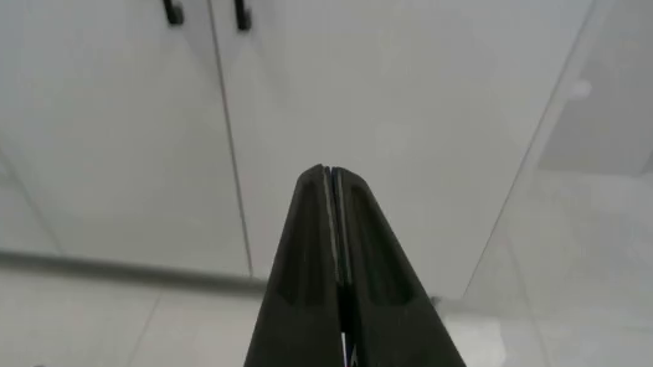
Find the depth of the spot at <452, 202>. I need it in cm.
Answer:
Roughly 59.2 cm.
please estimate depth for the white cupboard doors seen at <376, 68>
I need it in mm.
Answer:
Roughly 472 mm.
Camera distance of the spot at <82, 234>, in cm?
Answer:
Roughly 71.6 cm.
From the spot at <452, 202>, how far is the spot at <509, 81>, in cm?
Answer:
Roughly 18.9 cm.
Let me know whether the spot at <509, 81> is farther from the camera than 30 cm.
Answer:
Yes.
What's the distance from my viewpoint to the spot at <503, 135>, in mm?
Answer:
Roughly 518 mm.
